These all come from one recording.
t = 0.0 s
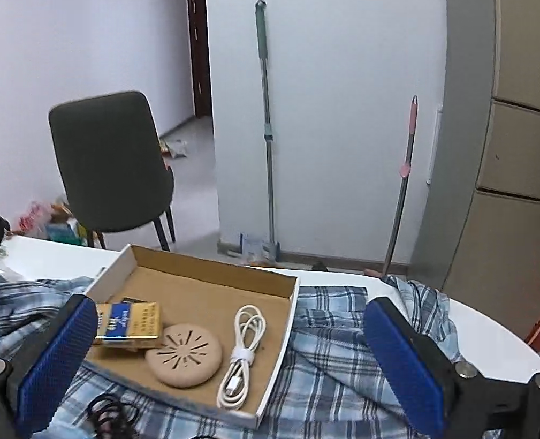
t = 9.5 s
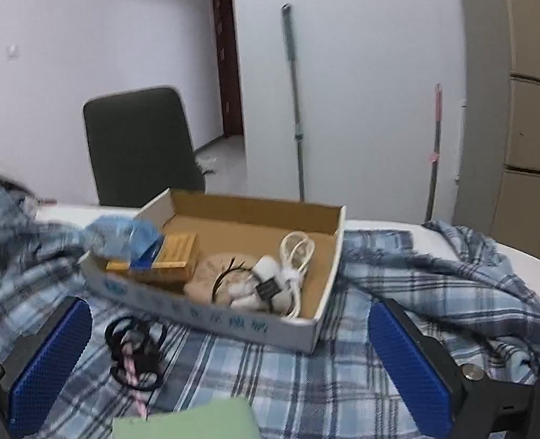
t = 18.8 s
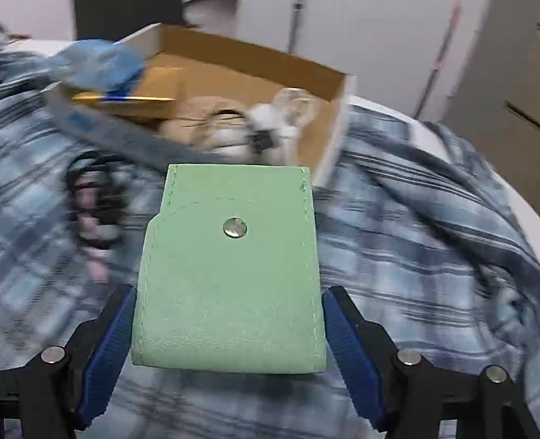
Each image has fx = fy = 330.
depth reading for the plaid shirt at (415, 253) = 0.8ft
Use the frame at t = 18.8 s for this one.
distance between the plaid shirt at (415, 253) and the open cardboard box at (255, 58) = 0.8ft
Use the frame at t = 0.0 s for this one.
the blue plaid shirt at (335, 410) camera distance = 0.9ft
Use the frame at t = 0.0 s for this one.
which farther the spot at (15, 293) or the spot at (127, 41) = The spot at (127, 41)
